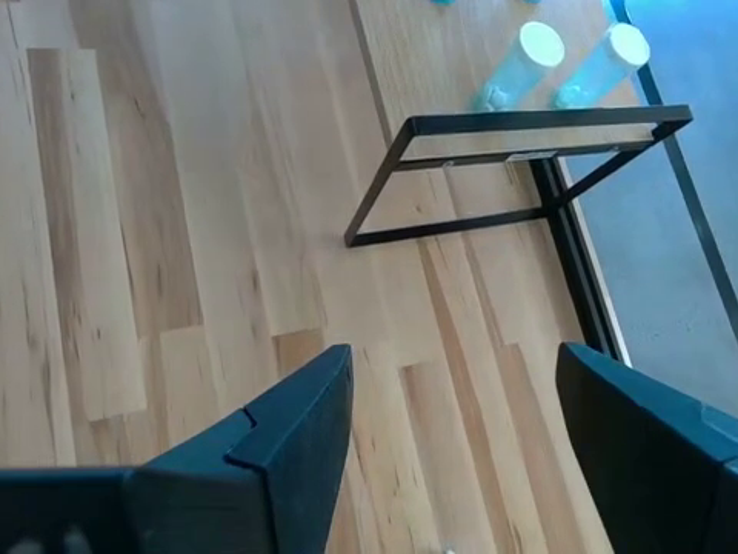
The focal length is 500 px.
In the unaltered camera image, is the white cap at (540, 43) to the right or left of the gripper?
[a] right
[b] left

a

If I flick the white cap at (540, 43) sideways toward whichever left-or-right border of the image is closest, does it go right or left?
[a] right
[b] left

a

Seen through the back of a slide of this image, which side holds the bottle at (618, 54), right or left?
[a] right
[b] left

b

